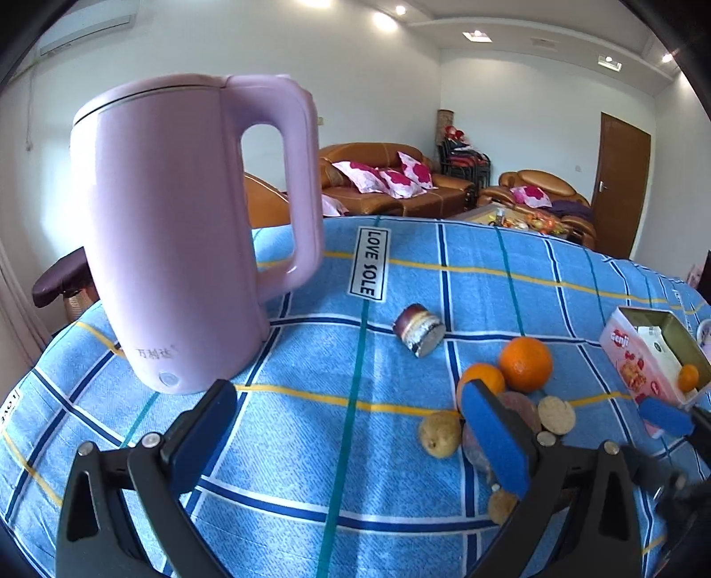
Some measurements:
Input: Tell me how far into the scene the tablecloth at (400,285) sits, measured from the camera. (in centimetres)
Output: Estimated at 25.9cm.
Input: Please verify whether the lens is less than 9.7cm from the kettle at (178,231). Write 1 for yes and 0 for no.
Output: 0
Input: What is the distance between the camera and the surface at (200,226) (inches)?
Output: Its depth is about 5.5in.
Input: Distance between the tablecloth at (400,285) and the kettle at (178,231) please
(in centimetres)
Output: Looks like 19.8cm.
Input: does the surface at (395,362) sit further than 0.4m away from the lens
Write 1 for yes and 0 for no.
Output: 0
